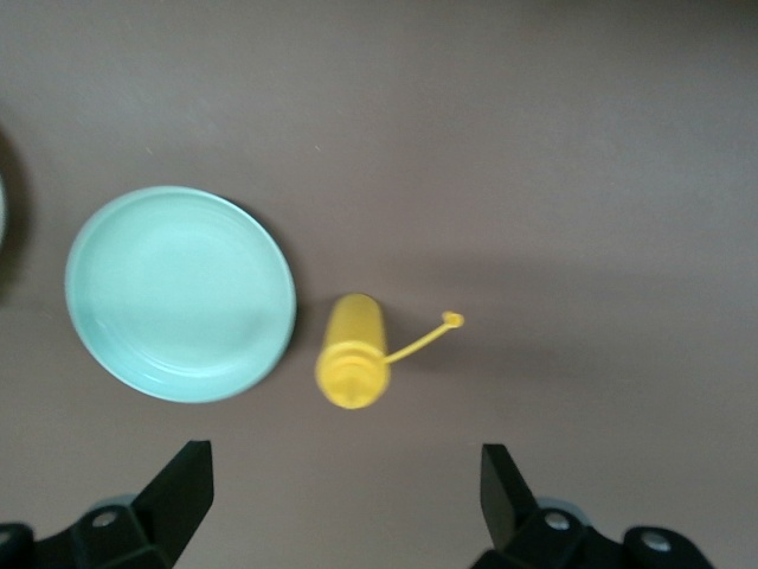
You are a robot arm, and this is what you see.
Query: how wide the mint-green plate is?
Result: Somewhere near 7.9 inches.
